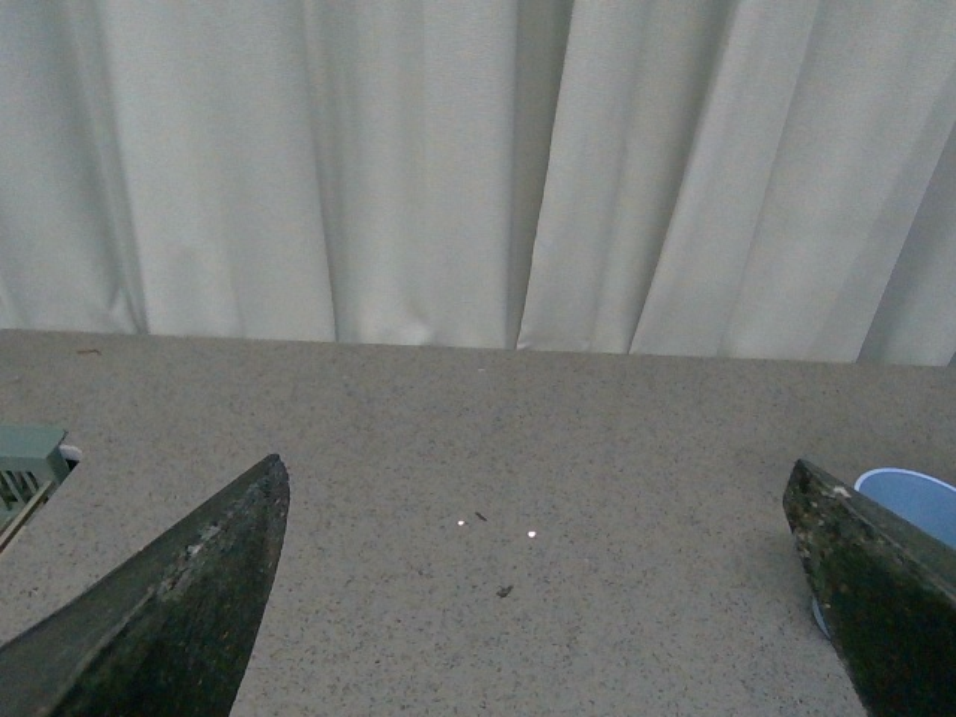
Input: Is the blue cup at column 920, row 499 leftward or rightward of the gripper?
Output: Should be right.
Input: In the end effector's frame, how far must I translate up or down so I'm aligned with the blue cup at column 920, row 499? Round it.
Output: You'd move 19 centimetres down.
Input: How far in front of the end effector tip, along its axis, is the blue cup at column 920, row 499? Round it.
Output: Estimated 20 centimetres.
